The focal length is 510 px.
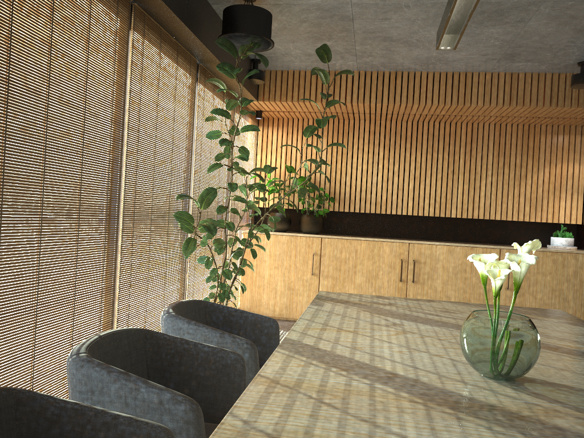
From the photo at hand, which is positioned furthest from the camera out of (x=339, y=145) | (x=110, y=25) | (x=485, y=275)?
(x=339, y=145)

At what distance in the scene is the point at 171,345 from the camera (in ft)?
8.08

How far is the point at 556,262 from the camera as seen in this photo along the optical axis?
6804 millimetres

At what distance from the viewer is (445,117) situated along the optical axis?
7247 mm

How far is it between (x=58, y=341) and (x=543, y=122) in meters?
6.86

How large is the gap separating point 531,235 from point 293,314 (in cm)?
377

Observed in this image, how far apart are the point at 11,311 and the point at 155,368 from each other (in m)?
0.91

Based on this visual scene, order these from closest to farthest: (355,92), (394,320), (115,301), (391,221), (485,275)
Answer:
(485,275)
(394,320)
(115,301)
(355,92)
(391,221)

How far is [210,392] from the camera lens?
2.44 metres

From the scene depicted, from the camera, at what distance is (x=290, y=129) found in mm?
7992

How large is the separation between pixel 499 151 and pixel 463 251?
170 cm

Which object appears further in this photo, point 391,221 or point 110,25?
point 391,221

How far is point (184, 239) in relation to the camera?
5.17 m

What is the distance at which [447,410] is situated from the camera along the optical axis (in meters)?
1.59

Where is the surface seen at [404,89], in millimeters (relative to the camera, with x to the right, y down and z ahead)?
(1465, -1688, 6609)

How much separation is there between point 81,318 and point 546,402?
9.26ft

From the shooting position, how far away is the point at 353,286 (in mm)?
7224

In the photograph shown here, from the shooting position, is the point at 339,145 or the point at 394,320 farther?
the point at 339,145

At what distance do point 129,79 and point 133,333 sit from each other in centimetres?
221

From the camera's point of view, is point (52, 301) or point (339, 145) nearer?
point (52, 301)

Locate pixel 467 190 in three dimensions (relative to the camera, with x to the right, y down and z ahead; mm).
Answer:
(2632, -431, 7567)

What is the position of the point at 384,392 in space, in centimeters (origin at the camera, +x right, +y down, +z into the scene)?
(32, 59, 172)

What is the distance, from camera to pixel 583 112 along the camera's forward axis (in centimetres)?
648
